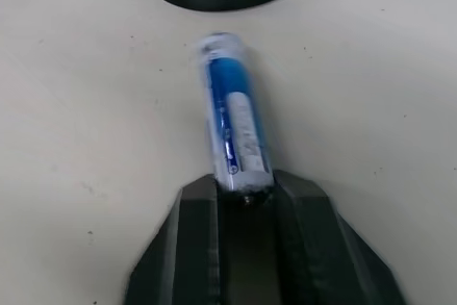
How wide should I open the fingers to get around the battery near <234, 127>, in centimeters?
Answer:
1.2
